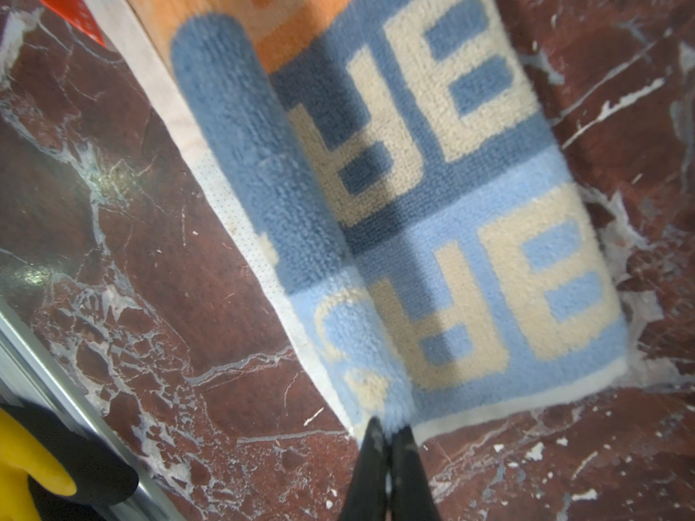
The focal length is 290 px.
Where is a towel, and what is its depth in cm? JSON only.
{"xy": [356, 122], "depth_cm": 9.5}
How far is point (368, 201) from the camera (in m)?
0.101
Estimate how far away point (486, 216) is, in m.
0.093
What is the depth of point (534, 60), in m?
0.099
